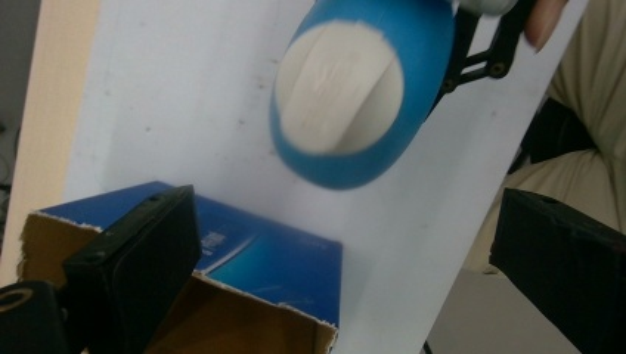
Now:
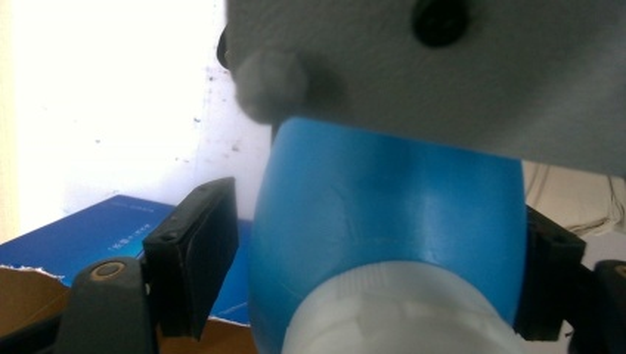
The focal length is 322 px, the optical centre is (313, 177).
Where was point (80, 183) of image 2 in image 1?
[125, 167]
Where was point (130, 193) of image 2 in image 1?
[168, 181]
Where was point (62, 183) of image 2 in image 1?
[109, 165]
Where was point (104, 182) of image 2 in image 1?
[147, 168]
